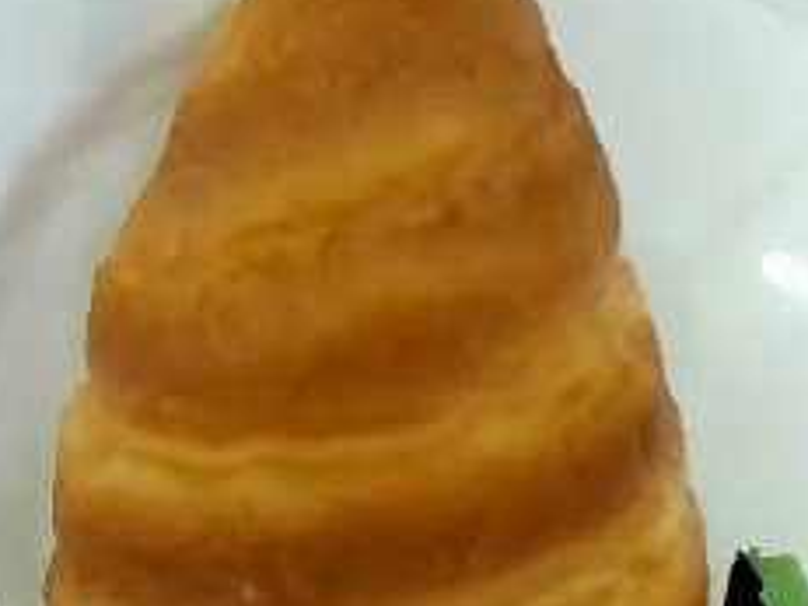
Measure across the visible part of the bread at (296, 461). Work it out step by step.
Real size ≈ 6.1 cm
Opposite edges: (62, 443), (686, 493)
Size in pixels = √((686 - 62)² + (493 - 443)²) = 626 px
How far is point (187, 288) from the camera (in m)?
0.11
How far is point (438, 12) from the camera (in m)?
0.11
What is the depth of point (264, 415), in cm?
10.8
